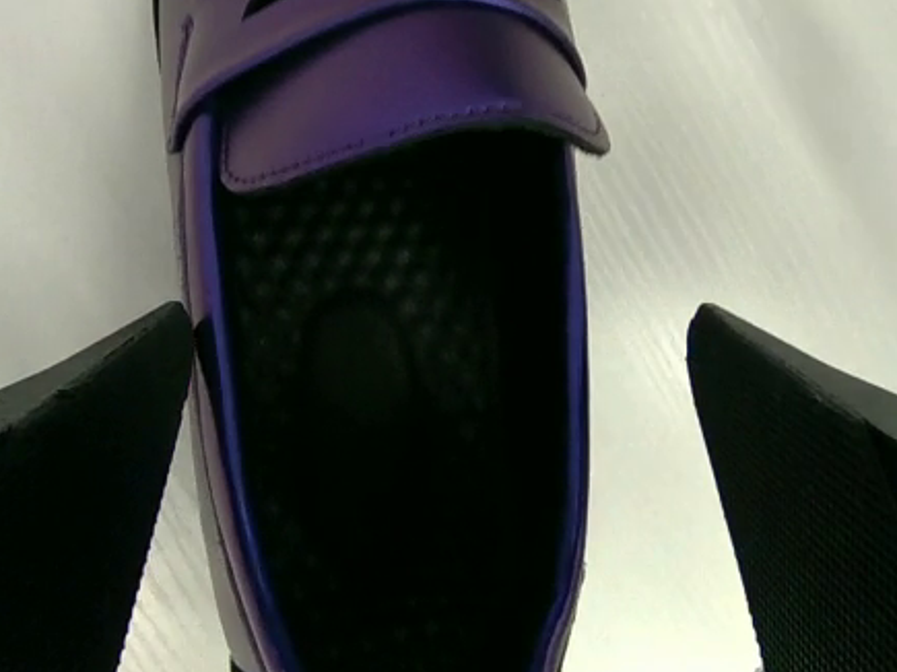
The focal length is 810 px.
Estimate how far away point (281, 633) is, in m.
0.144
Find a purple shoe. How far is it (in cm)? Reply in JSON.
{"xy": [380, 114], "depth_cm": 14.1}
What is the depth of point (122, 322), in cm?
21.8
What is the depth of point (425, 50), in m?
0.146
